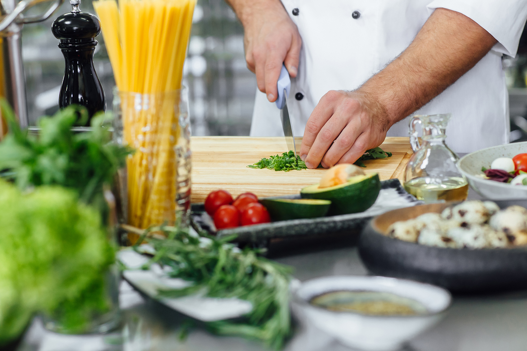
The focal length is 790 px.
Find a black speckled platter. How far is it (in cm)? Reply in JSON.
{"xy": [311, 224], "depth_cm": 90.6}
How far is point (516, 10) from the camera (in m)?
1.468
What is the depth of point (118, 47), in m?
0.891
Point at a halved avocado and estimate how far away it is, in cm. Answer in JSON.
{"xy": [348, 194], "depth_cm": 95.0}
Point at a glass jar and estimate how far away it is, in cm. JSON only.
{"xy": [154, 157], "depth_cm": 88.7}
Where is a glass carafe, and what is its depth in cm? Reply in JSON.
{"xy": [434, 162], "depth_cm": 107.8}
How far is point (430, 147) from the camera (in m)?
1.090
